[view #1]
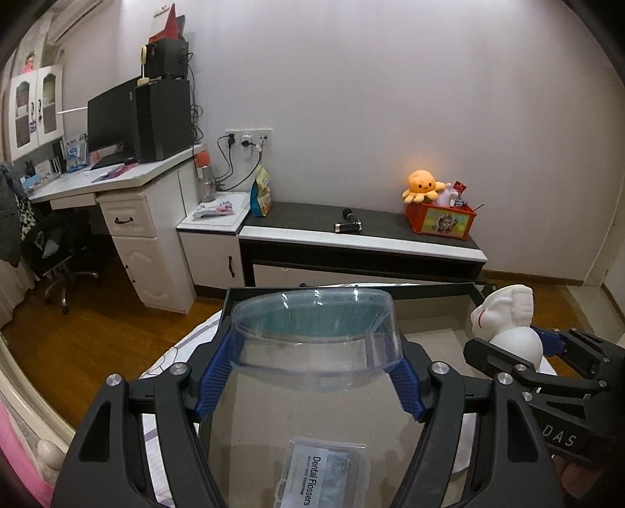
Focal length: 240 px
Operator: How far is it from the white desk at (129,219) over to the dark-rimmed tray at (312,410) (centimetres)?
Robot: 96.7 centimeters
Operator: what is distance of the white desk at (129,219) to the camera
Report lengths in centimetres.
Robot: 76.4 centimeters
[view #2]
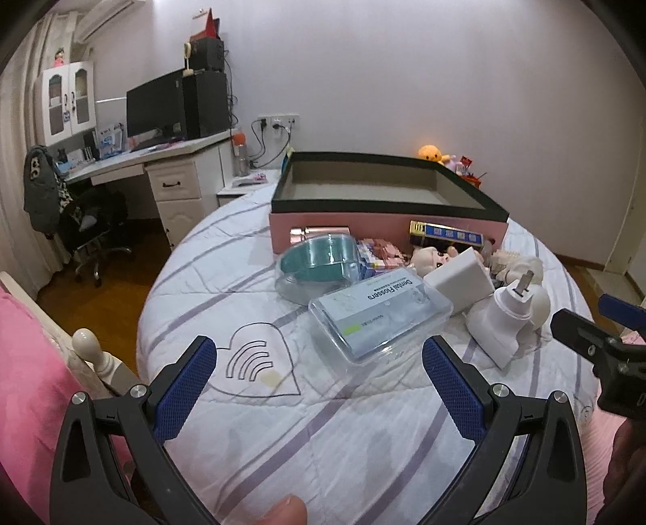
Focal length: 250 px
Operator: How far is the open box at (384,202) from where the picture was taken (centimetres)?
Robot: 22.8 centimeters
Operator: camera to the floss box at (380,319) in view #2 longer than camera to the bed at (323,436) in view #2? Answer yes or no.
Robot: yes
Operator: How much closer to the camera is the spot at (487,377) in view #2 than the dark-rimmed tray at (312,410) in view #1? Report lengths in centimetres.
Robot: 4.4 centimeters
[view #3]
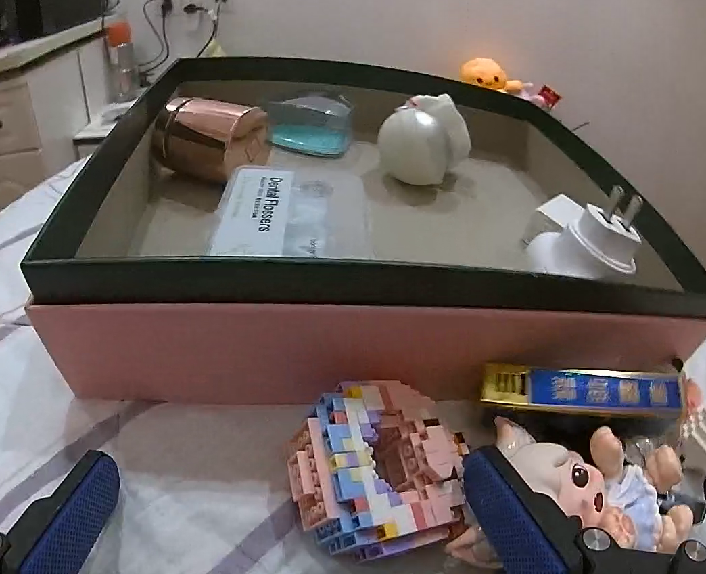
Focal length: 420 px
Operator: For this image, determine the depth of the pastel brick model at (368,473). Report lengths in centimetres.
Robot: 9.7 centimeters
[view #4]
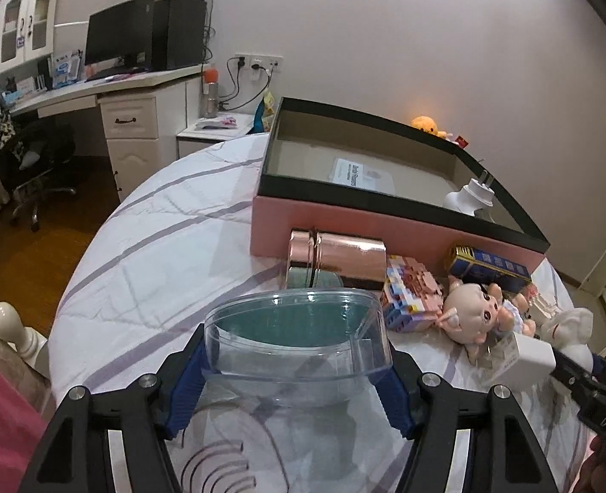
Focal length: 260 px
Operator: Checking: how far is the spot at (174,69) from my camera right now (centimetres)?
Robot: 85.5 centimeters
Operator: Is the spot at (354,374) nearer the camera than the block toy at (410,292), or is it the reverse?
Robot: the spot at (354,374)
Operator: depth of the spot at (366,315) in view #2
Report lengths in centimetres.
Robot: 14.9 centimeters
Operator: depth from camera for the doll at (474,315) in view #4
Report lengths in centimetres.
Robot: 13.5 centimeters
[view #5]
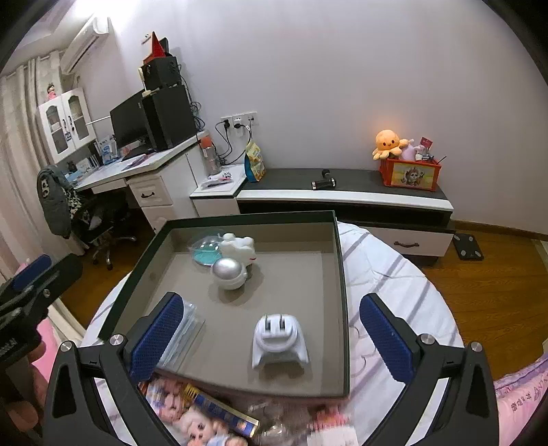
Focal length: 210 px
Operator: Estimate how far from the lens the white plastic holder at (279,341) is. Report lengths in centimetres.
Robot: 16.5 centimeters
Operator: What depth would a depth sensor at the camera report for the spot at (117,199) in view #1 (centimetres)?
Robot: 71.0 centimeters
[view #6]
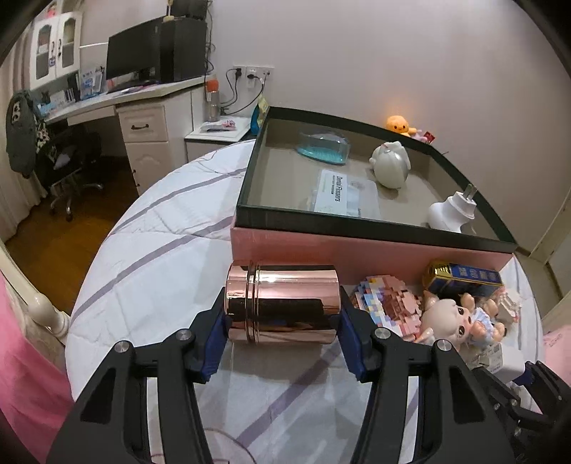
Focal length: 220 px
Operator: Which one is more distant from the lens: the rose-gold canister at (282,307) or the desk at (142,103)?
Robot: the desk
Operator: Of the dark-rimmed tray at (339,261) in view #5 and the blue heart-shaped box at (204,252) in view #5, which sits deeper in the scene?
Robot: the blue heart-shaped box
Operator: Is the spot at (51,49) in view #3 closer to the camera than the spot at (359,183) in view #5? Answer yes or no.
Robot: yes
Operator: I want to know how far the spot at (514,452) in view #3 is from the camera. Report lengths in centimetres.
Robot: 11.1 centimeters
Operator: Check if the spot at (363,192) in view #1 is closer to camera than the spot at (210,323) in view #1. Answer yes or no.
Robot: no
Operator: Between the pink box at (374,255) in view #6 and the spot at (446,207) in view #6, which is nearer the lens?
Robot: the pink box at (374,255) in view #6
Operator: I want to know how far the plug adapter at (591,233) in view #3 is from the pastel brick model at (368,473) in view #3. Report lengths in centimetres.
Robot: 13.3 centimeters
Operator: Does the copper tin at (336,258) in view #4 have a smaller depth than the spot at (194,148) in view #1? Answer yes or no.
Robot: yes
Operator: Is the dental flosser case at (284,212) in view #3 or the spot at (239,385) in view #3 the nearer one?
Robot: the spot at (239,385) in view #3
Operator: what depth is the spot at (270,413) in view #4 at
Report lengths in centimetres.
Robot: 9.8 centimeters
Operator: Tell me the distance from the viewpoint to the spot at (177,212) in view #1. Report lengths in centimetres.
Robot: 95.9 centimeters
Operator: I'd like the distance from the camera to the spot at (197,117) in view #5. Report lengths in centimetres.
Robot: 121.0 centimeters
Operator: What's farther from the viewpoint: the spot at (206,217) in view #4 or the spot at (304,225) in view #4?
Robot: the spot at (206,217) in view #4
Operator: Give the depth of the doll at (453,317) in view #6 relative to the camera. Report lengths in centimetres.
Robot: 10.3 centimeters
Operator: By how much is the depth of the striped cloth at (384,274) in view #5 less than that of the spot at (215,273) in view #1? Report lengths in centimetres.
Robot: 86.0 centimeters
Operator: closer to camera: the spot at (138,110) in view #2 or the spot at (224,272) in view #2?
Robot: the spot at (224,272) in view #2
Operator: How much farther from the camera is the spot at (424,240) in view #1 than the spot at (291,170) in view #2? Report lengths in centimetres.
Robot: 61.9 centimeters
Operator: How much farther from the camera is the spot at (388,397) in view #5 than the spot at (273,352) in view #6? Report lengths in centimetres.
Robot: 2.6 centimeters
